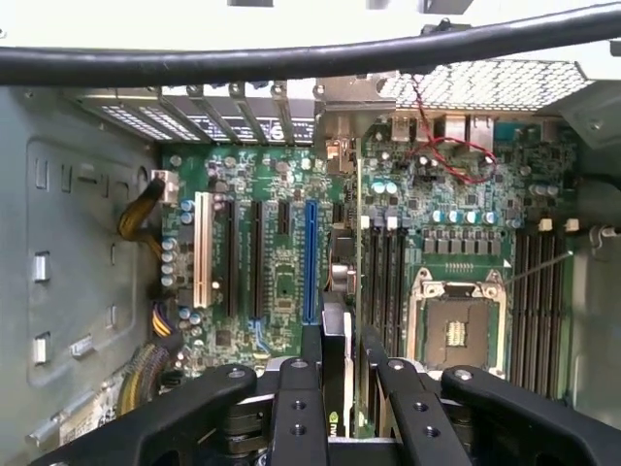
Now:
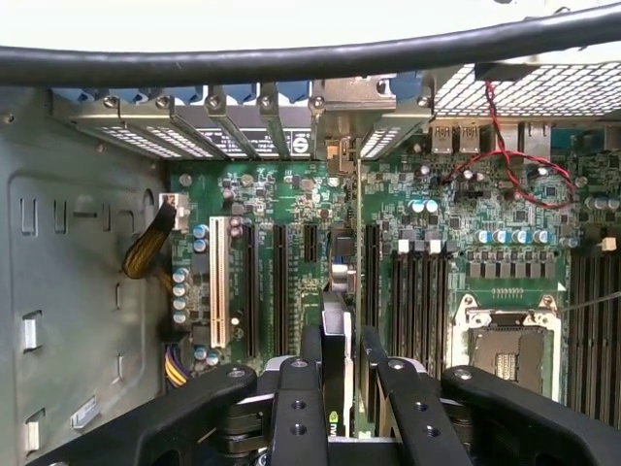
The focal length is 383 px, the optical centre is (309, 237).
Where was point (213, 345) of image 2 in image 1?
[196, 305]
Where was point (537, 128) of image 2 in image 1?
[481, 121]
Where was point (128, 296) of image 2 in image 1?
[122, 256]
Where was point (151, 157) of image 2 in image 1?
[146, 139]
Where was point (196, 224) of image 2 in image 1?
[184, 199]
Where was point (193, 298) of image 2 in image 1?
[180, 265]
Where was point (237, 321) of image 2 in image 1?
[217, 285]
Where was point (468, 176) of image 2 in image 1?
[423, 162]
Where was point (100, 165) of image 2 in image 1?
[100, 140]
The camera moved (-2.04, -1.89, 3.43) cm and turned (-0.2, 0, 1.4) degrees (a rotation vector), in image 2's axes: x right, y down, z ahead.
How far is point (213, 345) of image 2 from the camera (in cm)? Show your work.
In image 1: (196, 305)
Lens distortion: small
With the camera's turn undone = (196, 305) rotated by (0.2, 0, -1.4) degrees = (198, 306)
Shift in y = 306 - 345 = -39 px
Pixels from centre = 306 - 237 = 69 px
Depth = (focal length * move down - pixels from centre * move ahead) / shift = (383 * (-1.89) - 69 * 3.43) / (-39) = (-723.87 - 236.67) / (-39) = -960.54 / (-39) = 24.6 cm
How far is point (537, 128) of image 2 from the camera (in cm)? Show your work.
In image 1: (481, 121)
Lens distortion: small
With the camera's turn undone = (481, 121) rotated by (0.2, 0, -1.4) degrees = (478, 115)
Shift in x = 478 - 537 = -59 px
Pixels from centre = 478 - 309 = 169 px
Depth = (focal length * move right - pixels from centre * move ahead) / shift = (383 * (-2.04) - 169 * 3.43) / (-59) = (-781.32 - 579.67) / (-59) = -1360.99 / (-59) = 23.1 cm
